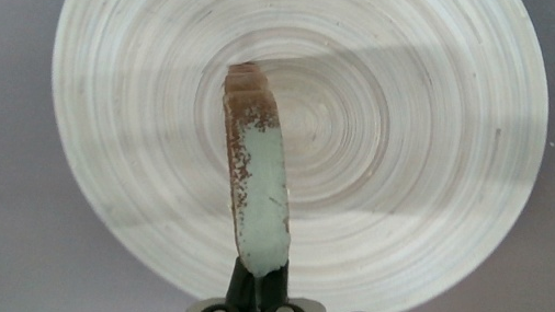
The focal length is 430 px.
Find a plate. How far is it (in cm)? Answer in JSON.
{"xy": [397, 36], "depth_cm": 24.7}
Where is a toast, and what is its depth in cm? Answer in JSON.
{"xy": [256, 180], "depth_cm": 15.8}
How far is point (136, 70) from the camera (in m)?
0.281
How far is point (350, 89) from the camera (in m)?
0.272
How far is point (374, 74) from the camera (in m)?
0.263
